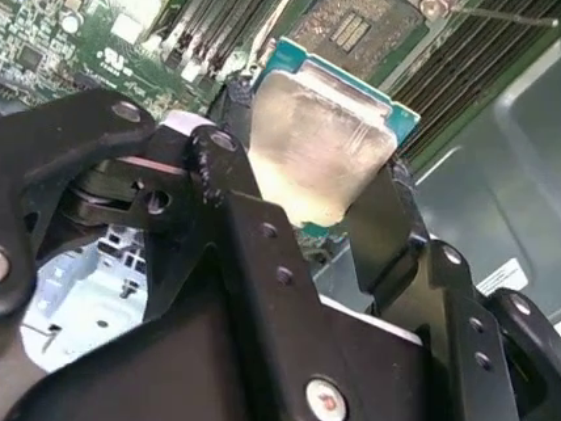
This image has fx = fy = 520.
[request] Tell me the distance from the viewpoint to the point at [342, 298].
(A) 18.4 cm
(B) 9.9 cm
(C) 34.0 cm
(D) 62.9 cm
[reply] C
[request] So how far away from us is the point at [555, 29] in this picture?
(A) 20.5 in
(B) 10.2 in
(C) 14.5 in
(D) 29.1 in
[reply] B
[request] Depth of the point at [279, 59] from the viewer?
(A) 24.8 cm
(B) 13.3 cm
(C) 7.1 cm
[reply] B
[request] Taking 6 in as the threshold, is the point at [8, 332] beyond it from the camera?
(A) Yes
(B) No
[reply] B
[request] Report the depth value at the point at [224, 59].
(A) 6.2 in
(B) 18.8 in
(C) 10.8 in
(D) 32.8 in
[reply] C
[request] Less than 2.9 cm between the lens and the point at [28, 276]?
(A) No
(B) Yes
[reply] A
